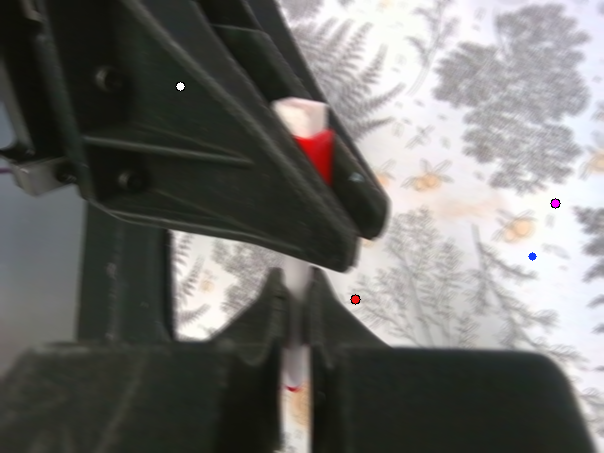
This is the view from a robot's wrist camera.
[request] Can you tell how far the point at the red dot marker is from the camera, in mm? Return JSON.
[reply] {"estimate_mm": 246}
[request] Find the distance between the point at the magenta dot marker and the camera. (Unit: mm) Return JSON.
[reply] {"estimate_mm": 206}
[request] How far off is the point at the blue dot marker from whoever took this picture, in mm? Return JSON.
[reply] {"estimate_mm": 204}
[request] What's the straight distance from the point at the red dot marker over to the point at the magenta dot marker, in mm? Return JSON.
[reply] {"estimate_mm": 130}
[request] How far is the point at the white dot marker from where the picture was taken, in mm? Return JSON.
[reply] {"estimate_mm": 94}
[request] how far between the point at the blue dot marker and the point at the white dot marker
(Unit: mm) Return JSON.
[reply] {"estimate_mm": 200}
